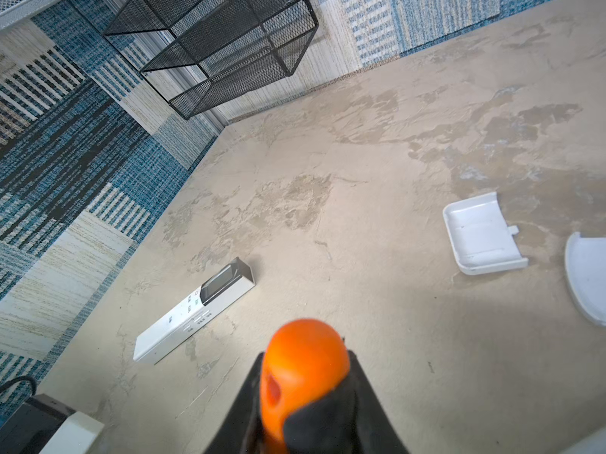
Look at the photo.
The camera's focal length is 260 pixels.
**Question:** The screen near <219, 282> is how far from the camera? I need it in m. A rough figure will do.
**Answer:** Roughly 0.27 metres

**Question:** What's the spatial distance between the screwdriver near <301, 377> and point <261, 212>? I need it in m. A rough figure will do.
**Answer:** Roughly 0.30 metres

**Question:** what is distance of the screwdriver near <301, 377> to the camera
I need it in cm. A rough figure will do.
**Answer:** Roughly 6 centimetres

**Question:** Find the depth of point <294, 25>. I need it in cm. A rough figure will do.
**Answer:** Roughly 42 centimetres

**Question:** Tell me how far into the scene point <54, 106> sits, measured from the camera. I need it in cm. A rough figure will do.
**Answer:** Roughly 49 centimetres

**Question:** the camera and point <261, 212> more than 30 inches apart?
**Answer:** No

